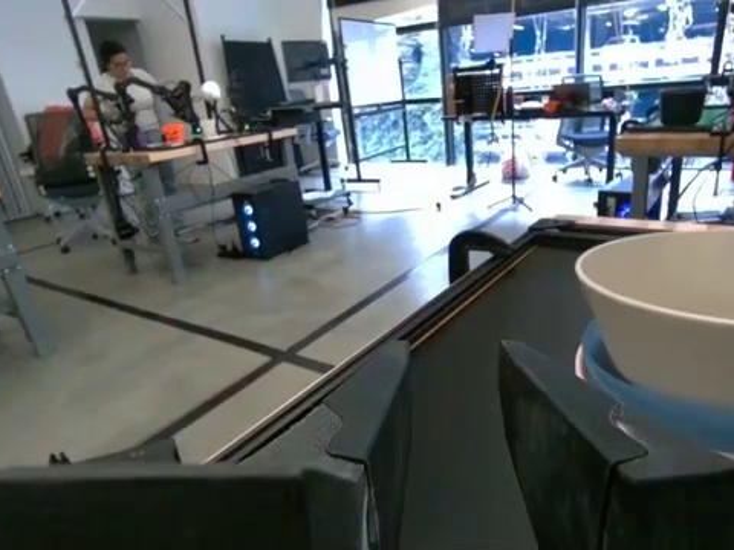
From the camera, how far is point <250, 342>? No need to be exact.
2.4 metres
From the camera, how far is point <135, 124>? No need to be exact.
2.9 metres
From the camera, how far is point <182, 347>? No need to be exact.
2.4 metres
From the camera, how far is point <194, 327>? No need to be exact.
2.6 metres
